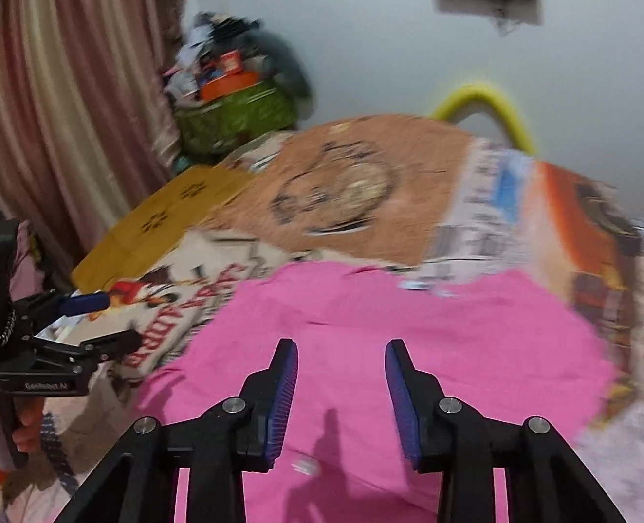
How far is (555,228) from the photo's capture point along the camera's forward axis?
1.100 ft

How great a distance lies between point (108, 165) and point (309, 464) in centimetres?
170.2

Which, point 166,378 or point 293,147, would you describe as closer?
point 166,378

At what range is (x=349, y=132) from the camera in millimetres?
584

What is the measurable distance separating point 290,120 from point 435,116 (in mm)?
805

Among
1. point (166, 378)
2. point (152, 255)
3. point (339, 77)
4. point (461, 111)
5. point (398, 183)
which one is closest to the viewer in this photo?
point (166, 378)

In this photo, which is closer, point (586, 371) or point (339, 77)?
point (586, 371)

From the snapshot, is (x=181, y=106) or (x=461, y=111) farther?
(x=181, y=106)

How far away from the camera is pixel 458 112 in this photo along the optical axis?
108.0cm

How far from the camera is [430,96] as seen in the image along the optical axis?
111.1 centimetres

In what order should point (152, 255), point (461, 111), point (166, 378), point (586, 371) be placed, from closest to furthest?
1. point (586, 371)
2. point (166, 378)
3. point (152, 255)
4. point (461, 111)

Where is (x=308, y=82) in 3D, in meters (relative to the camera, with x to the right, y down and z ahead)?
(-0.083, -0.944, 1.388)

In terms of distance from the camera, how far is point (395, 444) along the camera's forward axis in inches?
6.29

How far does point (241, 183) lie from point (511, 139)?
1.08 meters

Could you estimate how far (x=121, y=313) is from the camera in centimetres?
34.2

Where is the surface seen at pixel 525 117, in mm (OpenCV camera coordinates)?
(801, -595, 904)

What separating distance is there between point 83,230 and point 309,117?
1.38m

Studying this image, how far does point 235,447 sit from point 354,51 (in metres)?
1.50

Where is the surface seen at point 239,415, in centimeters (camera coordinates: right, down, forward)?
(-2.3, 4.1, 7.1)

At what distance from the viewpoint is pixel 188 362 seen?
0.26 metres

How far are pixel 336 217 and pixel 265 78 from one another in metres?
1.25

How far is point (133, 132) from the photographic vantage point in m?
1.32

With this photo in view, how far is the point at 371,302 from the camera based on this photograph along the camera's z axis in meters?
0.27
